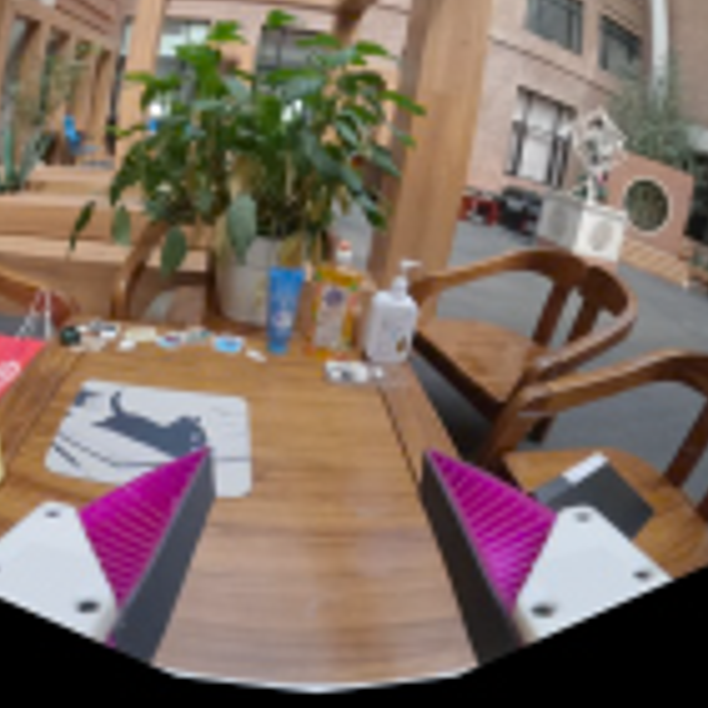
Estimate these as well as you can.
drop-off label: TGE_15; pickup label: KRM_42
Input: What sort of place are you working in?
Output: You are at a wooden table in a courtyard-like area with brick walls and wooden posts.
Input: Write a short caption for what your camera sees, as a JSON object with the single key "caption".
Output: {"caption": "A gripper over a wooden table with a cat-patterned mat, bottles and a leafy potted plant"}
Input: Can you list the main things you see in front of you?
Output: Table, cat mat, potted plant, bottles, blue tube, chairs
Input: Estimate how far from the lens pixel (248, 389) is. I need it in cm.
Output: 67.9 cm
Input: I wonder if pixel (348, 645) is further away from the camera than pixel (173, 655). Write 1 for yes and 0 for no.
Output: 1
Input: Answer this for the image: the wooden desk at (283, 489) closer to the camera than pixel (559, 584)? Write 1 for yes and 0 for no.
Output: 0
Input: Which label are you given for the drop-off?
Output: TGE_15
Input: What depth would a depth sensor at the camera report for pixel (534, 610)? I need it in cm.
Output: 7.2 cm
